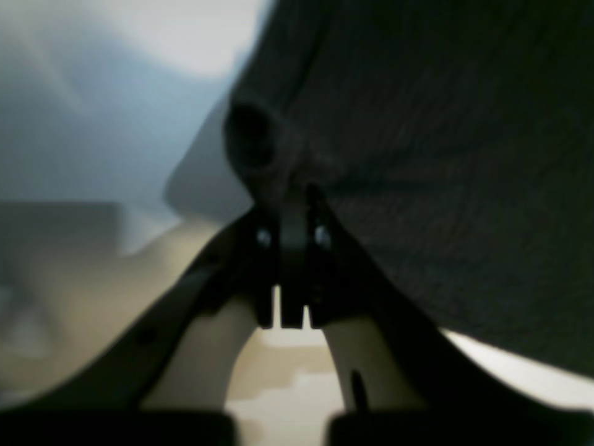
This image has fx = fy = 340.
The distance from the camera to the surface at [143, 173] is 12.7 cm.
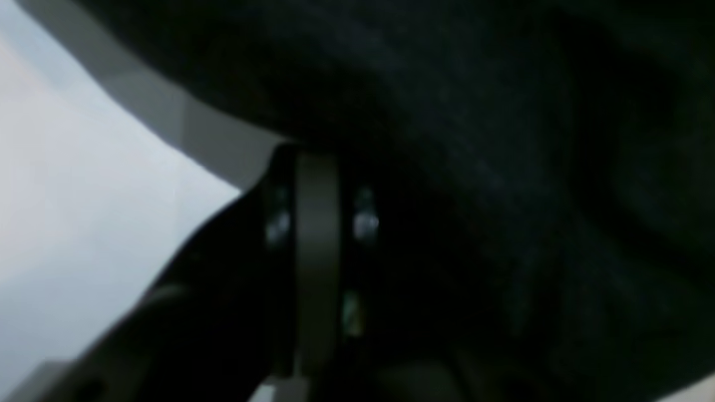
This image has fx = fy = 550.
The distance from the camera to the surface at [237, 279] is 8.2 cm.
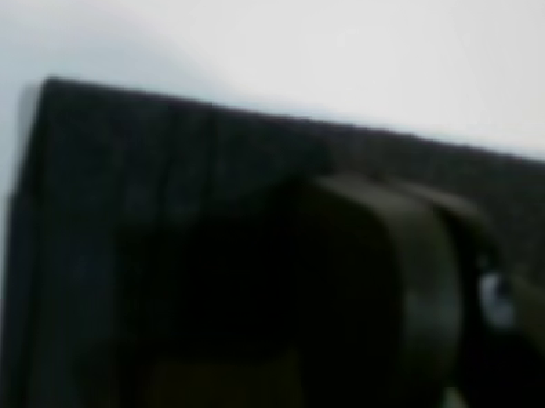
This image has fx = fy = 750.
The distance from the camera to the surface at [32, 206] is 10.9 cm.
